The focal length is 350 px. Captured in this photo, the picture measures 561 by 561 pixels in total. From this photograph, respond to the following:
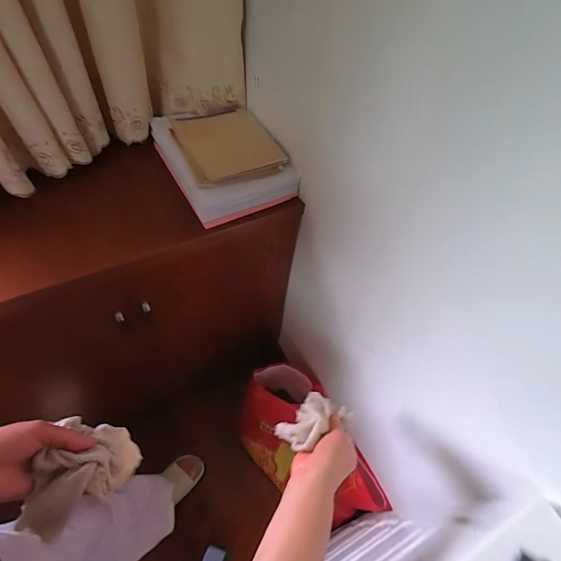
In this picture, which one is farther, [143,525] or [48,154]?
[143,525]

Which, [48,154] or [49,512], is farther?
[48,154]

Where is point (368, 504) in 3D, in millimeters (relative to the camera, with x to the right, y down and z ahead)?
(223, 569, 891)

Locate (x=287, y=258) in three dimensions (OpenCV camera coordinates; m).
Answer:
(0.018, -0.054, 0.869)

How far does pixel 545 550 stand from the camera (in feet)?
1.279

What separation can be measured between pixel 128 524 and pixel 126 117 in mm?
884

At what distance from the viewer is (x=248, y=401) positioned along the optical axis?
1.024 meters

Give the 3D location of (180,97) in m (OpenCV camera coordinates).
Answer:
(-0.215, -0.394, 0.756)

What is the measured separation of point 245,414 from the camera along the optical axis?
1.051m

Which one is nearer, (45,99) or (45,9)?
(45,9)

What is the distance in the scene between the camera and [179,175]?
67.2 cm

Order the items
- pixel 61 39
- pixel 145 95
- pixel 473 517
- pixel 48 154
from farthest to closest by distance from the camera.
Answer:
pixel 145 95
pixel 48 154
pixel 61 39
pixel 473 517

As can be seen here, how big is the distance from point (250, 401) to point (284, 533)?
2.190ft

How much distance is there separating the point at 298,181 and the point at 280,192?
42 millimetres

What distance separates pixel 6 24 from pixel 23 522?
63.5 centimetres

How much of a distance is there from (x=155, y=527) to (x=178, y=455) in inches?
10.07

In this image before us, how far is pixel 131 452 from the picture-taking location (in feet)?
1.540

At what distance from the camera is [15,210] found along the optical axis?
2.629ft

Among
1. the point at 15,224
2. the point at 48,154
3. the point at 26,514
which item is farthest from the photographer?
the point at 15,224

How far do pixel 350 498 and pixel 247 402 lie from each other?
36.8 centimetres

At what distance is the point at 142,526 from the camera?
2.754 feet

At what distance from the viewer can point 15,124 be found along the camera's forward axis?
574 mm

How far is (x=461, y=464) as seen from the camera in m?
0.563
